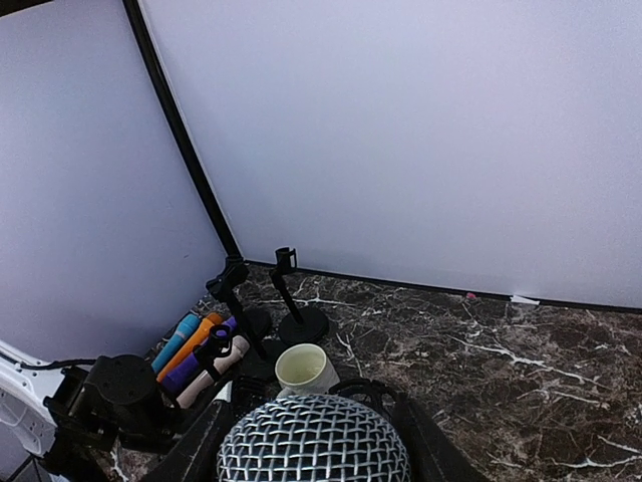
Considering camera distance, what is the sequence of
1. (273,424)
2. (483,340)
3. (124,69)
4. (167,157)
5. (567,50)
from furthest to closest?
(167,157) → (124,69) → (483,340) → (567,50) → (273,424)

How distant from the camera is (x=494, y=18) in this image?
392 millimetres

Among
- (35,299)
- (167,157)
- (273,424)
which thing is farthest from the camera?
(167,157)

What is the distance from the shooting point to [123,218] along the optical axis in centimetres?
80.5

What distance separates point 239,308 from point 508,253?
0.529 m

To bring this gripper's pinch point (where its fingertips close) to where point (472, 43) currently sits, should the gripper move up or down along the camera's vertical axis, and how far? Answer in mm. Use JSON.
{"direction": "up", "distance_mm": 360}

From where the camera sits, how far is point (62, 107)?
0.632 m

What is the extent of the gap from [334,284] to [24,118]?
860 mm

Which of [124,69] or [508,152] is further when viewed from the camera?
[124,69]

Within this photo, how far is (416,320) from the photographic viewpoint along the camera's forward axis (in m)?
0.666

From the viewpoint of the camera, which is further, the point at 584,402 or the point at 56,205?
the point at 56,205

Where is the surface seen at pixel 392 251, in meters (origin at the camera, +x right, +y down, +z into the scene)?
(0.183, 0.022, 0.765)

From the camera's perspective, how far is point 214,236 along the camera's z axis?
3.473 feet

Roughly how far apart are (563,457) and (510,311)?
317 mm

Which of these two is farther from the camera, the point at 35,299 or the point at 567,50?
the point at 35,299

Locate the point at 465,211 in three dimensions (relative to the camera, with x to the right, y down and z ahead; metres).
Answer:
(0.294, -0.058, 0.610)

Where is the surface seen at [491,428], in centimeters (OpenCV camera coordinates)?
(27.3, 28.4, 42.2)

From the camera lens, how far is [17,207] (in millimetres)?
572

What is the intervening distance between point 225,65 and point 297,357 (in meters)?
0.649

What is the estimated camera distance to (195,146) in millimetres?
932

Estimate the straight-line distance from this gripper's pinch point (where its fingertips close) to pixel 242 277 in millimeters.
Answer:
517

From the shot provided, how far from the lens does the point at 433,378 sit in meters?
0.540

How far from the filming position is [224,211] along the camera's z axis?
1.031 meters

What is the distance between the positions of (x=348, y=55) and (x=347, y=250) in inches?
18.02

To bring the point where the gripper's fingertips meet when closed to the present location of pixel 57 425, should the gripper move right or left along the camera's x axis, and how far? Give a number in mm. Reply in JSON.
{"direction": "left", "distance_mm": 289}

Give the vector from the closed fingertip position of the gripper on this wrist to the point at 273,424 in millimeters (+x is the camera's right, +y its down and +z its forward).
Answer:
(-9, -10, -23)

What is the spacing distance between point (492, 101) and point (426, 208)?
0.252 m
